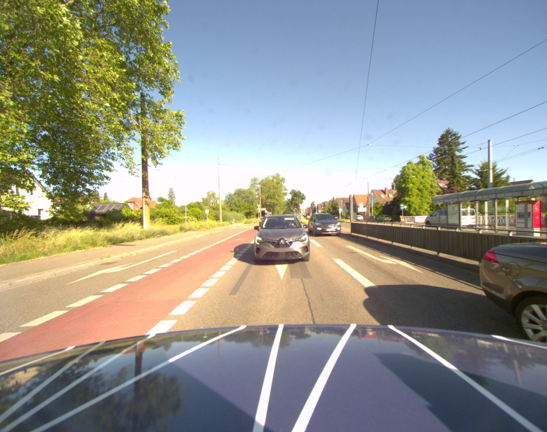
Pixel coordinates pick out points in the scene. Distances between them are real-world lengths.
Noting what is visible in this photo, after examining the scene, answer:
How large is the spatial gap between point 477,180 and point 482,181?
1.35 m

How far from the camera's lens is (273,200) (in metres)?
77.8

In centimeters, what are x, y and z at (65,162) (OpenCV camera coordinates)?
(-1260, -321, 1354)

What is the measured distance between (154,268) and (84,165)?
27.3 feet

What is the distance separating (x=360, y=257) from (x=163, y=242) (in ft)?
39.0

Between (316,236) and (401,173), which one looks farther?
(401,173)

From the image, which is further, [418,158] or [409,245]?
[418,158]

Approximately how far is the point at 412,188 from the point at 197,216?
3843 cm

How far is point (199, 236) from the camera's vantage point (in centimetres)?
1751

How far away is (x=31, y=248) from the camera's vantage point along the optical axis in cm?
874

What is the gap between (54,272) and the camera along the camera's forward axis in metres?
6.95

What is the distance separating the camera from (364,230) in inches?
500

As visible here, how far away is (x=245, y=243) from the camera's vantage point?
1288 cm

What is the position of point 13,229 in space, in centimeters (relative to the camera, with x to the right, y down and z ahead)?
(-1130, 61, 978)

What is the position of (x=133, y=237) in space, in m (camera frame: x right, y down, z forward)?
(-8.21, 1.28, 12.94)

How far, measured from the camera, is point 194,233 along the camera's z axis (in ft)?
64.5

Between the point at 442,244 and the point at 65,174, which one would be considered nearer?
the point at 442,244

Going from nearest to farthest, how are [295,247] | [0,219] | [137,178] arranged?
1. [295,247]
2. [0,219]
3. [137,178]

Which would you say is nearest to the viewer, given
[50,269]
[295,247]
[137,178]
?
[295,247]

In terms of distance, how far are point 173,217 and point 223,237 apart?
1397 centimetres

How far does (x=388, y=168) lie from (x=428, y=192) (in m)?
13.1

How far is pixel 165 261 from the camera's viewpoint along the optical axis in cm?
866

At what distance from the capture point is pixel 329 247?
423 inches
